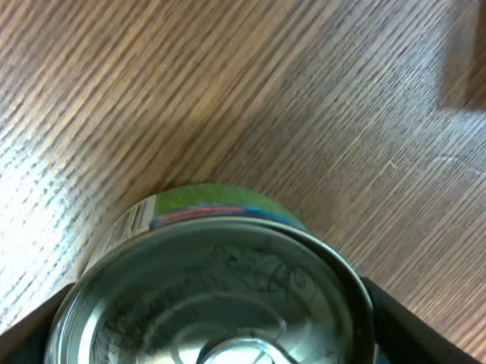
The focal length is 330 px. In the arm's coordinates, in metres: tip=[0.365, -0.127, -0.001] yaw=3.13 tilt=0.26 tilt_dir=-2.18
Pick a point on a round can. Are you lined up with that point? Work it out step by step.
Round can: at (214, 286)
Spot straight below the gripper: (219, 298)
Gap right in the image ≈ -0.004 m
Gap up in the image ≈ 0.015 m
Image right, in the arm's axes = (cos(yaw), sin(yaw)) = (cos(3.13), sin(3.13)) = (-1.000, 0.012)
Image up, in the arm's axes = (-sin(yaw), cos(yaw)) = (-0.012, -1.000)
Move = gap right × image right + gap up × image up = -0.004 × (-1.000, 0.012) + 0.015 × (-0.012, -1.000) = (0.004, -0.015) m
New position = tip + move = (0.365, -0.127) + (0.004, -0.015) = (0.369, -0.142) m
Length of the move = √(0.004² + (-0.015)²) = 0.016 m
Lined up (within 0.02 m)? 0.016 < 0.02, so yes
